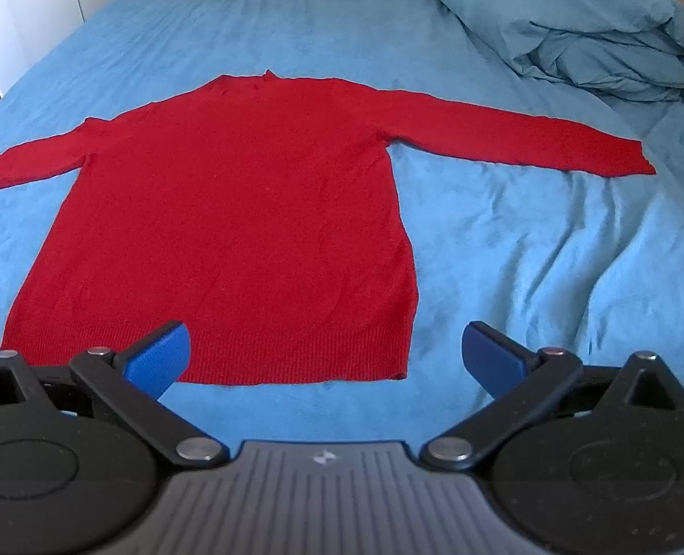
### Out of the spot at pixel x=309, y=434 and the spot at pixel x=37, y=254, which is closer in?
The spot at pixel x=309, y=434 is closer to the camera.

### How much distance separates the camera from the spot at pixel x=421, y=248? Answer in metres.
0.417 m from the camera.

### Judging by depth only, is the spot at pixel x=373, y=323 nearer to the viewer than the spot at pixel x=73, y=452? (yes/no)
No.

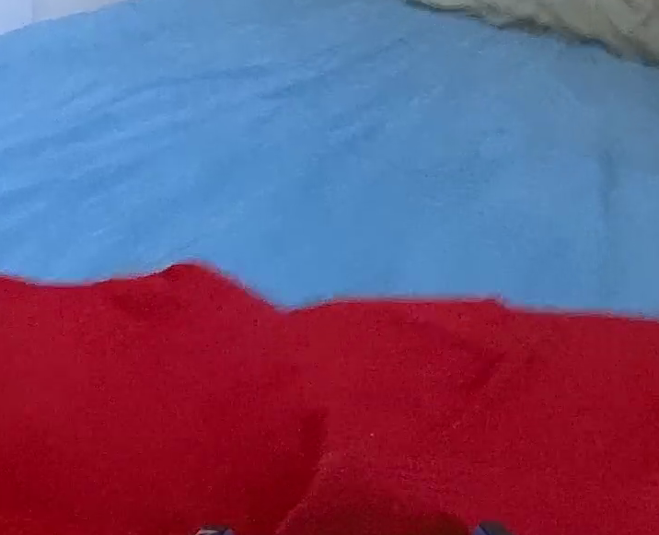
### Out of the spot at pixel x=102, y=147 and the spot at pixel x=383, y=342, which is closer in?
The spot at pixel x=383, y=342 is closer to the camera.

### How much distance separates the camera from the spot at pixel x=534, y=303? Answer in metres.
0.278 m from the camera.

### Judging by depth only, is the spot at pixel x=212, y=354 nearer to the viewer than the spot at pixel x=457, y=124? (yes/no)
Yes.

